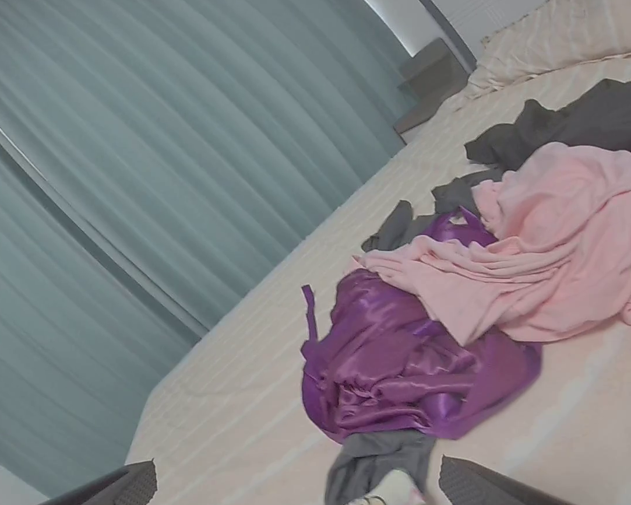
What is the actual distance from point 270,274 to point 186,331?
0.588 metres

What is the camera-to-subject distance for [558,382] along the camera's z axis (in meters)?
0.171

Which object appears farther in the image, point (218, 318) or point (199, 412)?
point (218, 318)

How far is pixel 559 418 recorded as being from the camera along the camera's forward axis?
15.0cm

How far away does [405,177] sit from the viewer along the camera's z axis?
80.1cm

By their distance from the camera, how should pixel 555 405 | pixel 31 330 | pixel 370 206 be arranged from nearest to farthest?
1. pixel 555 405
2. pixel 370 206
3. pixel 31 330

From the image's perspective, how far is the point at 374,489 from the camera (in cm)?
17.6

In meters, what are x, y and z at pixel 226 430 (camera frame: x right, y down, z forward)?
(-0.140, 0.279, 0.412)

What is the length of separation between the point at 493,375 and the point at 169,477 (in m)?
0.544

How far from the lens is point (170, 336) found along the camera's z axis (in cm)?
125.8

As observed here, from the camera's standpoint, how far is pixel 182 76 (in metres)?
1.183

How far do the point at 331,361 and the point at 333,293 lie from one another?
25.2 cm

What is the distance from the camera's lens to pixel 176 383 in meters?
0.818

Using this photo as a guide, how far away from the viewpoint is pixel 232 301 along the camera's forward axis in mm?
1325

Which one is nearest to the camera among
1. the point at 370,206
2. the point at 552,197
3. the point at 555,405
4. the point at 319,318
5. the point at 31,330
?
the point at 555,405

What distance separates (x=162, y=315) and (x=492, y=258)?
4.381ft

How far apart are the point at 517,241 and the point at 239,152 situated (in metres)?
1.236

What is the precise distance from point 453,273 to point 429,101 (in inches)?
57.93

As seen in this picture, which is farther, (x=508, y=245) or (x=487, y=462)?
(x=508, y=245)

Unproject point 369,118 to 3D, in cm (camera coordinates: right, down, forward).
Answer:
(26.9, -67.1, 148.3)

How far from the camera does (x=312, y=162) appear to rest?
138.5cm

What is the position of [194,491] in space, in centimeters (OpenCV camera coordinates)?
(-17.6, 34.2, 33.0)

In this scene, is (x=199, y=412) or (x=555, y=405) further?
(x=199, y=412)
